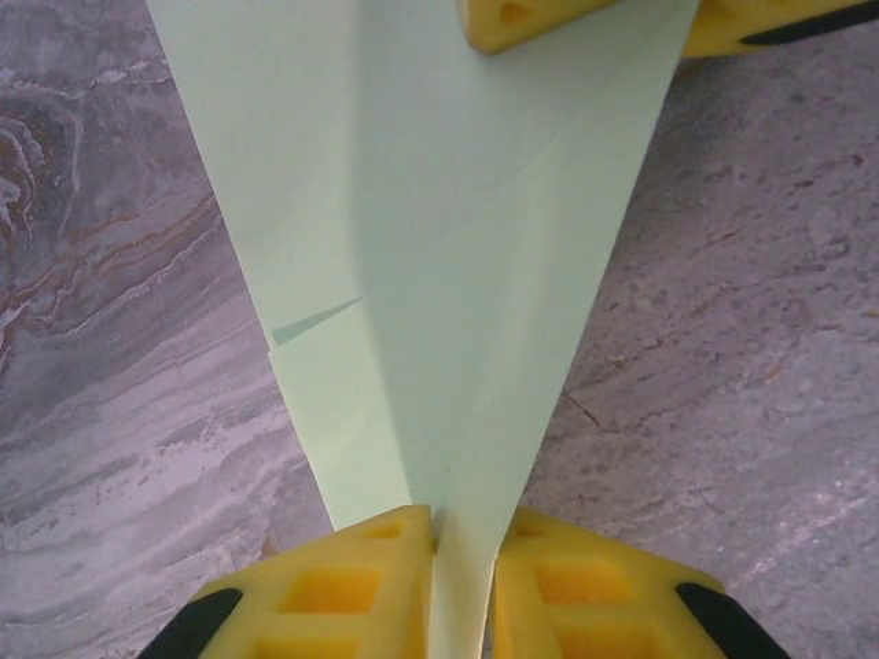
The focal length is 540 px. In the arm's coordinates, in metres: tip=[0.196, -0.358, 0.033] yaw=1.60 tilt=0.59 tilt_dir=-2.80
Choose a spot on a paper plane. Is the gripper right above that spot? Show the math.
Paper plane: pixel (453, 276)
Going straight down, the gripper lands at: (458, 526)
Error right in the picture ≈ -0.002 m
Error up in the picture ≈ 0.048 m
Picture right, in the arm's axes = (cos(yaw), sin(yaw)) = (cos(1.60), sin(1.60)) = (-0.029, 1.000)
Picture up, in the arm's axes = (-sin(yaw), cos(yaw)) = (-1.000, -0.029)
Move = error right * picture right + error up * picture up = -0.002 * (-0.029, 1.000) + 0.048 * (-1.000, -0.029) = (-0.048, -0.003) m
Target = tip + move = (0.196, -0.358) + (-0.048, -0.003) = (0.148, -0.361) m
Length of the move = sqrt((-0.048)^2 + (-0.003)^2) = 0.048 m
Lined up (within 0.02 m)? 0.048 >= 0.02, so no
